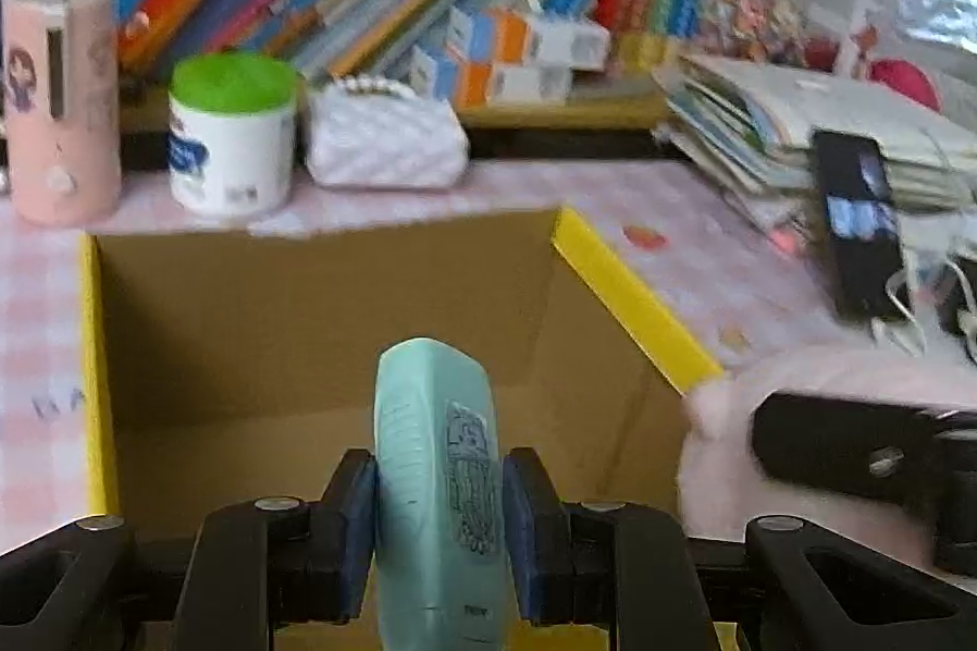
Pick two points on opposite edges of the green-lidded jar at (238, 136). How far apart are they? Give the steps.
Actual span ~ 9.2 cm
Endpoints: (169, 135), (297, 138)
Span in pixels = sqrt((297 - 169)**2 + (138 - 135)**2) = 128 px
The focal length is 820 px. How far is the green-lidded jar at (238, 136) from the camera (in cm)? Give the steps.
Distance from the camera = focal length * actual span / span in pixels = 820 * 9.2 / 128 = 58.9 cm
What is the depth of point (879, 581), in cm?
7.8
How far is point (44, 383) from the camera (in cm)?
40.3
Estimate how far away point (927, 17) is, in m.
1.277
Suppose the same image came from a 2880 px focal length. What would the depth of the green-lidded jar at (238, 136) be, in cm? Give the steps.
Distance from the camera = focal length * actual span / span in pixels = 2880 * 9.2 / 128 = 207.0 cm
